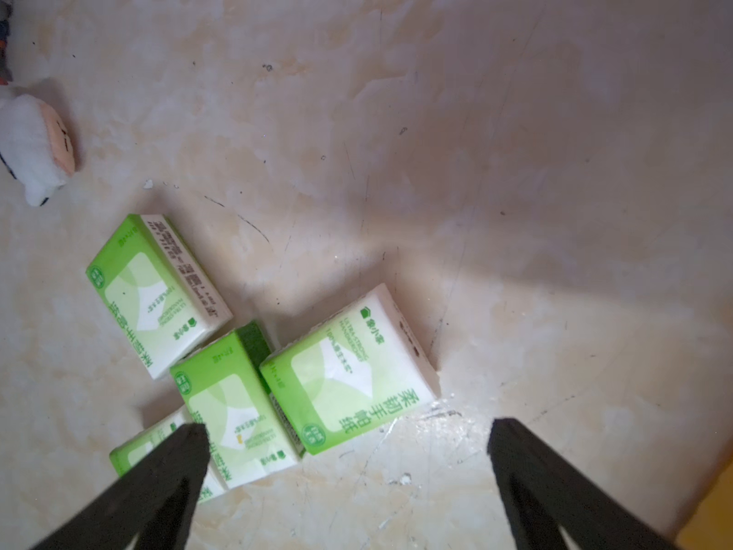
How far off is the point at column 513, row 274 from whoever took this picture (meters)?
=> 0.151 m.
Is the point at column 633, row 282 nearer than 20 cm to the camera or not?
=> Yes.
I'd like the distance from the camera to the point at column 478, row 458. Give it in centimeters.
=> 16.5 cm.
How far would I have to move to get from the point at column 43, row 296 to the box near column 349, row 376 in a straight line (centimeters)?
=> 24.8 cm.
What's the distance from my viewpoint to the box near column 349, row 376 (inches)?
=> 5.6 in.
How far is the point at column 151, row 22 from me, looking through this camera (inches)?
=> 6.5 in.
